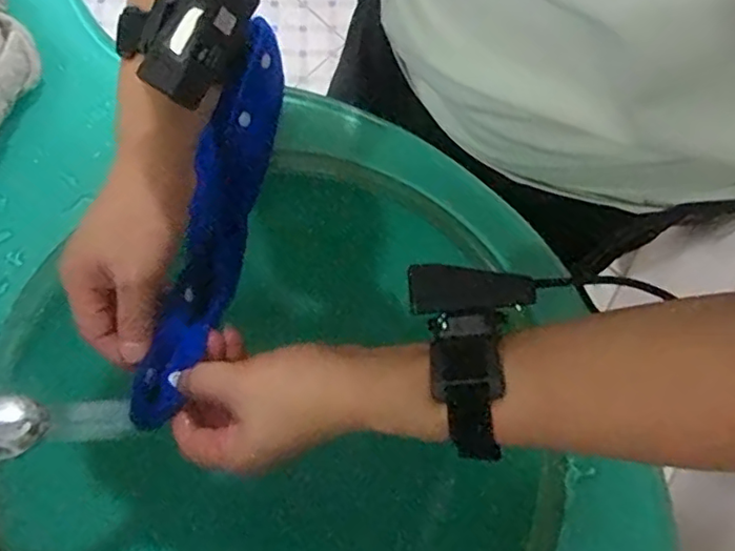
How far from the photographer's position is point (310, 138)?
1.645 ft

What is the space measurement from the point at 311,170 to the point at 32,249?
227 mm

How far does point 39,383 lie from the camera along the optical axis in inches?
17.39

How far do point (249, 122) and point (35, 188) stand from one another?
0.580 feet

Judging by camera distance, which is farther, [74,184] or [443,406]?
[74,184]

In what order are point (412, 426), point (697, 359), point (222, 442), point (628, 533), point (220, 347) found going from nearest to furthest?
point (697, 359) < point (412, 426) < point (222, 442) < point (220, 347) < point (628, 533)

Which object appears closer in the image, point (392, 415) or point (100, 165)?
point (392, 415)

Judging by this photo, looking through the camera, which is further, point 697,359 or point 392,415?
point 392,415

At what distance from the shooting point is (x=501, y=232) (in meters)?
0.513

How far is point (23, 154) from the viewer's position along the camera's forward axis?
1.527 feet

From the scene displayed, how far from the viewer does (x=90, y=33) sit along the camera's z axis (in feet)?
1.670

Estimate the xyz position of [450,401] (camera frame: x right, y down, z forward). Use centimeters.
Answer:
(4.1, 6.3, 32.4)

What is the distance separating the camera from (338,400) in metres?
0.338

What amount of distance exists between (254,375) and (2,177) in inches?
11.14

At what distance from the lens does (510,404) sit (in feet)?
1.058

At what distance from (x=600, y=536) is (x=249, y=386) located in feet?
0.896

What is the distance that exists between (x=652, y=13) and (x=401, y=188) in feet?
1.029

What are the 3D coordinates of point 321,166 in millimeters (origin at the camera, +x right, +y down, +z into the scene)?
(-40, -92, 509)

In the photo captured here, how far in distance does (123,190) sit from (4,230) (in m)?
0.177

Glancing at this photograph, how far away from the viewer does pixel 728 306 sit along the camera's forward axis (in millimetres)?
306

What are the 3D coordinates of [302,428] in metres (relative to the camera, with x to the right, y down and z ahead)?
(-0.037, 0.083, 0.343)

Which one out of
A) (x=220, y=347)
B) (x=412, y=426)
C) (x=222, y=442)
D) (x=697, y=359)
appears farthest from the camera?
(x=220, y=347)

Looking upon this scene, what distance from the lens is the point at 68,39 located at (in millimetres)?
503
